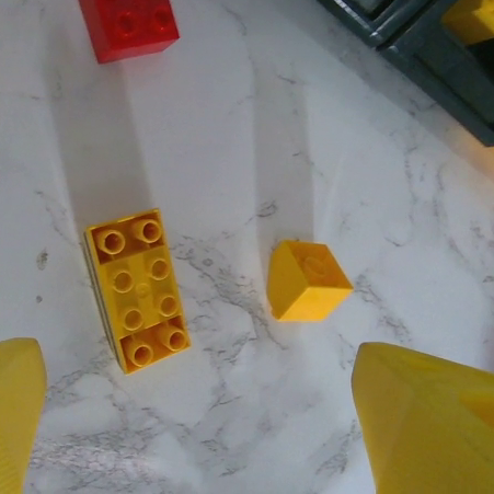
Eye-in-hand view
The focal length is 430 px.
- Identify which of the long yellow lego at (136,291) and the small yellow lego at (308,279) is closer to the gripper's fingertips.
1. the long yellow lego 2. the small yellow lego
- 1
- Is the long yellow lego at (136,291) down or up from the red lego at (123,10) as it appears in the image?
1. up 2. down
- 2
- For the small yellow lego at (308,279) to end up at the red lego at (123,10), does it shift right or left?
1. right 2. left
- 2
- If the gripper moves 7.5 cm straight forward, do its fingertips overshoot the position level with the red lego at (123,10)?
1. No 2. Yes
- 1
